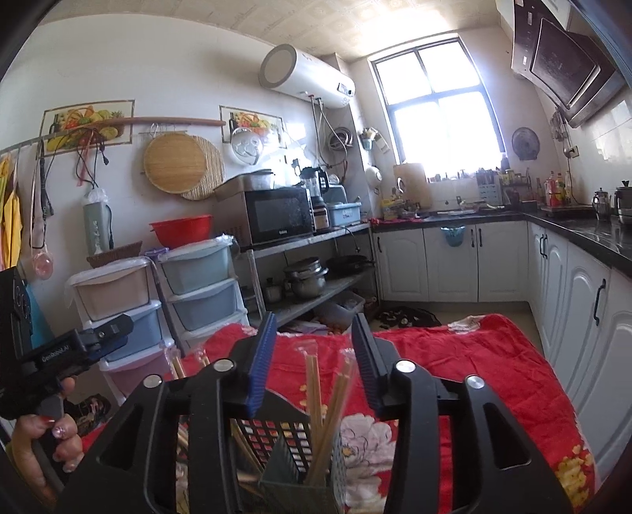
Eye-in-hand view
Operator: Guess how far the surface at column 211, row 179 is from the lens. (Unit: meters)
Robot: Approx. 1.25 m.
Operator: Under 0.7 m from the camera, the surface at column 288, row 218?
Robot: No.
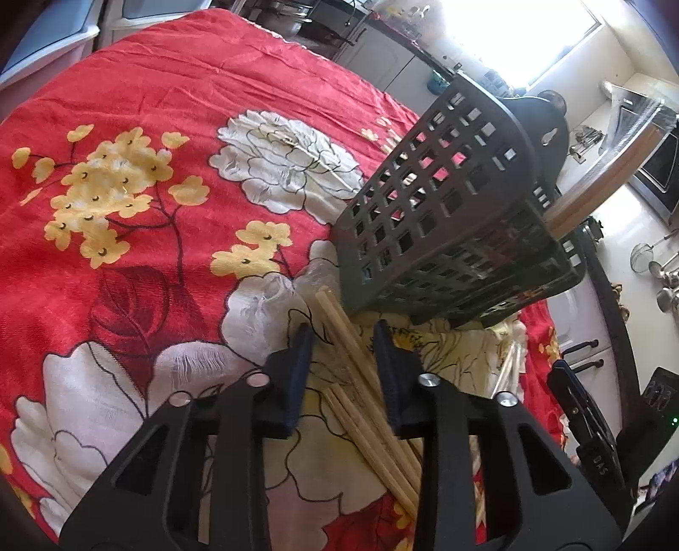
Operator: Guess how far the surface at column 278, row 109 is from the lens. (Unit: meters)
Robot: Approx. 0.19 m.
Operator: Under 0.25 m from the camera, the surface at column 537, row 304?
Robot: No.
